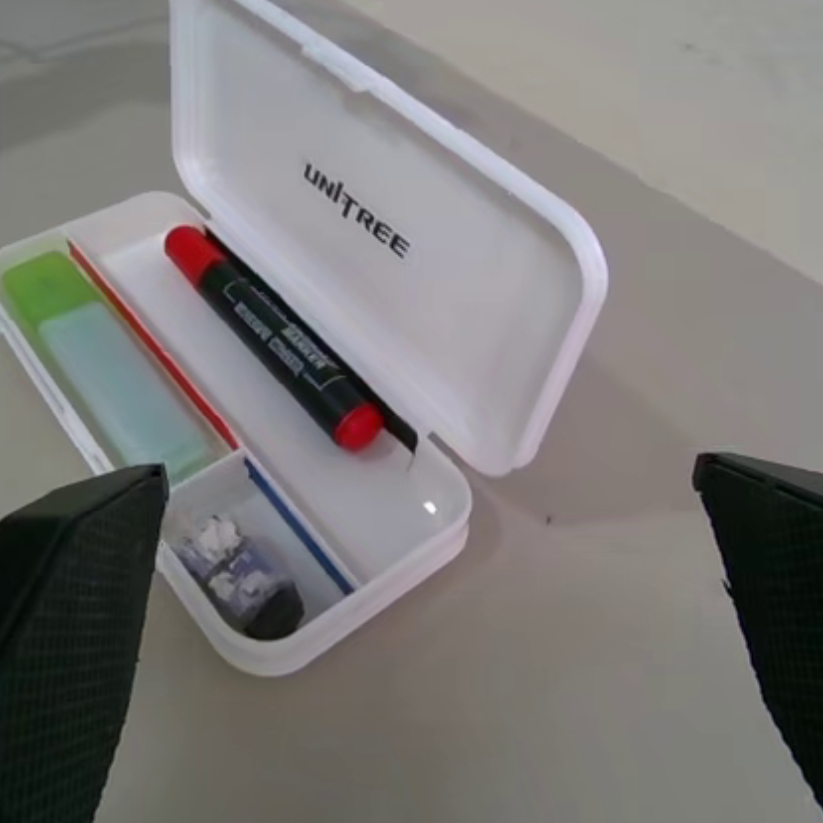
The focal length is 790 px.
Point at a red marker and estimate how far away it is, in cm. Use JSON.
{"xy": [293, 354], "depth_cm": 26.8}
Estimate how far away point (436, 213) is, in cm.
22.4
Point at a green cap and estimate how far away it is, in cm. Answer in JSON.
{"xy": [46, 287], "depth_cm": 28.8}
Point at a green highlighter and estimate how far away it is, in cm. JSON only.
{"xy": [142, 416], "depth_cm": 26.1}
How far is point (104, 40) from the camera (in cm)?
45.5
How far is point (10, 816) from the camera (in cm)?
6.0
